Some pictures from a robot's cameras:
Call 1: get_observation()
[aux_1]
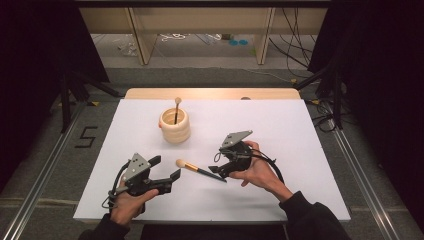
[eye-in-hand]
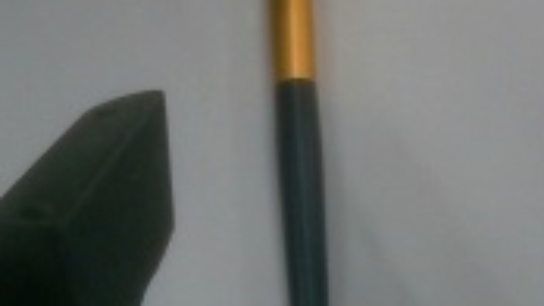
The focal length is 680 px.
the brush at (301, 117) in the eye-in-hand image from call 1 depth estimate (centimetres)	18.5
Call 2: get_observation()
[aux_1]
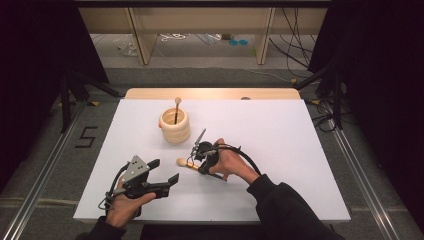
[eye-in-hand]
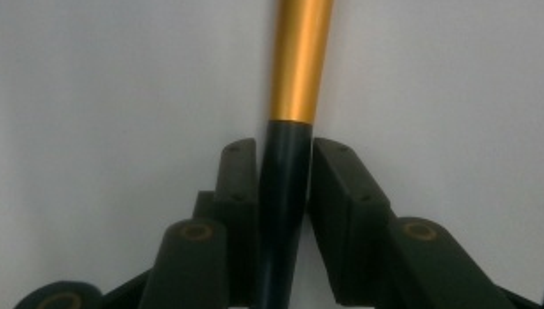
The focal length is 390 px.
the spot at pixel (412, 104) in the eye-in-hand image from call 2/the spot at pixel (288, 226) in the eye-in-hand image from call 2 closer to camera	spot at pixel (288, 226) in the eye-in-hand image from call 2
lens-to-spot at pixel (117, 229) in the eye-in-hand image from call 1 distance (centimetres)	8.3
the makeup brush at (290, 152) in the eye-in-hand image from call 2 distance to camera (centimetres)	8.7
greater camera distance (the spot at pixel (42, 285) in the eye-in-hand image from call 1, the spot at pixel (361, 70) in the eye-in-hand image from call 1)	spot at pixel (361, 70) in the eye-in-hand image from call 1
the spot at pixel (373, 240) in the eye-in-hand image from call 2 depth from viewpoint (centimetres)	7.0
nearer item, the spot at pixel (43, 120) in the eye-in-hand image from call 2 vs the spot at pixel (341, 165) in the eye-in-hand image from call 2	spot at pixel (341, 165) in the eye-in-hand image from call 2
